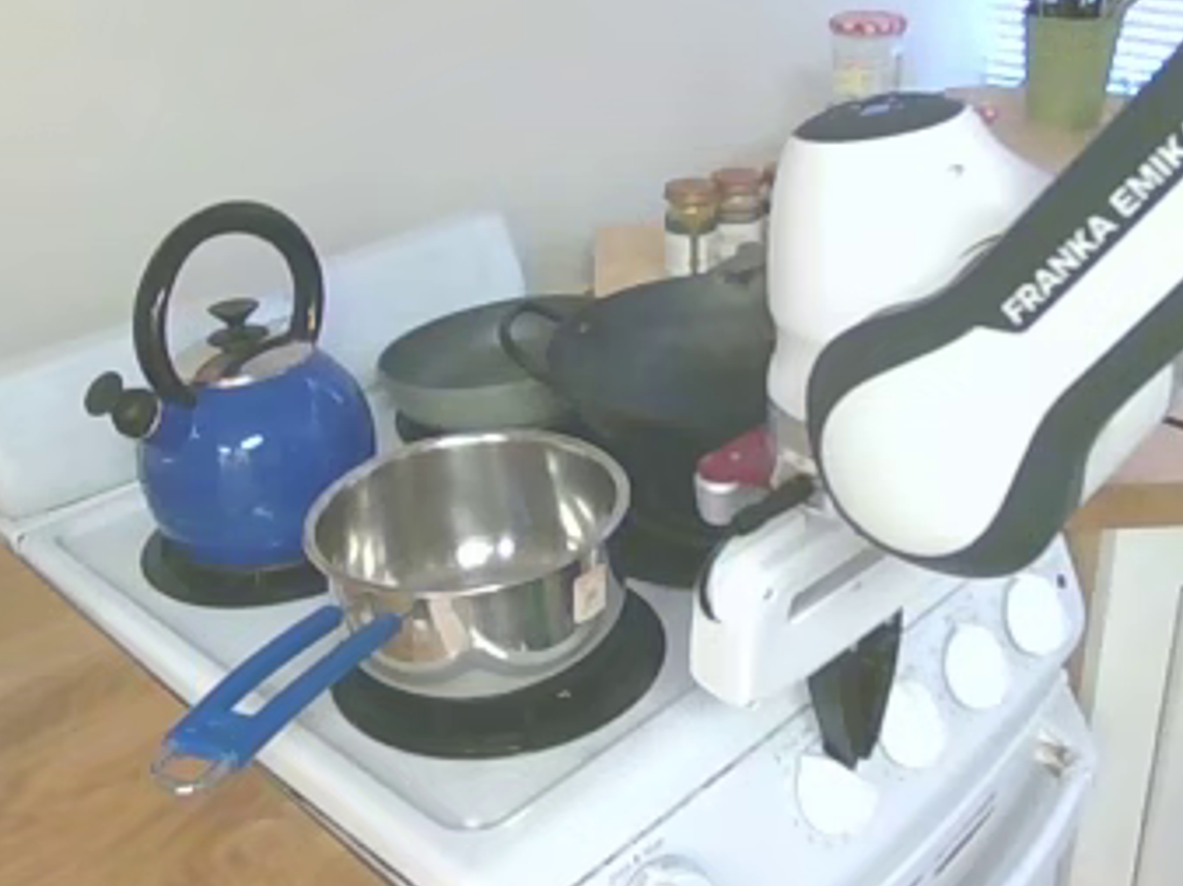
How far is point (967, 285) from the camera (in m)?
0.432
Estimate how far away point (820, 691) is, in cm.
68.8
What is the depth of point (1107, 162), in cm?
39.3
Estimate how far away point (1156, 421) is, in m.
0.492
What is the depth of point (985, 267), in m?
0.427
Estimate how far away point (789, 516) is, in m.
0.602
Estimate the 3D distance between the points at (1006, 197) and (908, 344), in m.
0.108
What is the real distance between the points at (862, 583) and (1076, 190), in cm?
27.8
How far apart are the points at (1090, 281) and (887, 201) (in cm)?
13.6
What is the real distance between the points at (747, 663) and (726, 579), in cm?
3.9
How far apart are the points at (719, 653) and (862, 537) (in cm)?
8.3
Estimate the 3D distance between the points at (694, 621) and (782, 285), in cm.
15.5
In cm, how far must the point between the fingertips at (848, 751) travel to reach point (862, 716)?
3.7
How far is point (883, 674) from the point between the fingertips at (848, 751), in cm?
5.4
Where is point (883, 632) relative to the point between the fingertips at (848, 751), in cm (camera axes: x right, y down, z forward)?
0.8, -7.0, -3.9
